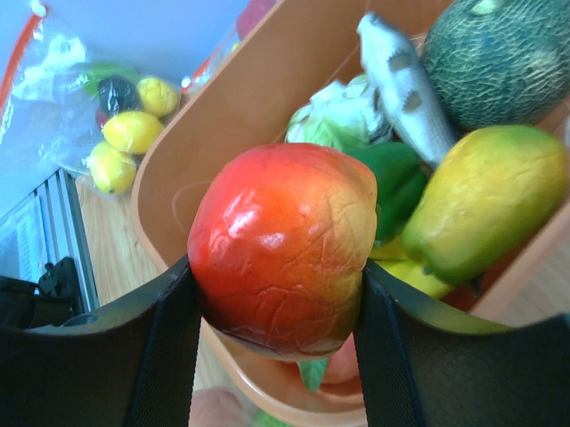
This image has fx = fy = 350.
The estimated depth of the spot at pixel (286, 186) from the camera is 10 centimetres.
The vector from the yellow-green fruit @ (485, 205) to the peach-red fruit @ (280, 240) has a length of 14 centimetres.
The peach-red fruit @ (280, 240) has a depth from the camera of 10 centimetres.
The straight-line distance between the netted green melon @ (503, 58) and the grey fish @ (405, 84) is 7 centimetres.
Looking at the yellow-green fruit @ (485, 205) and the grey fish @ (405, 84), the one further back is the grey fish.
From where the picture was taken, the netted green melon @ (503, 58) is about 24 centimetres away.
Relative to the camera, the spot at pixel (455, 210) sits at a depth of 19 centimetres.
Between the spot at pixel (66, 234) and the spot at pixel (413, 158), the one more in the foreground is the spot at pixel (413, 158).
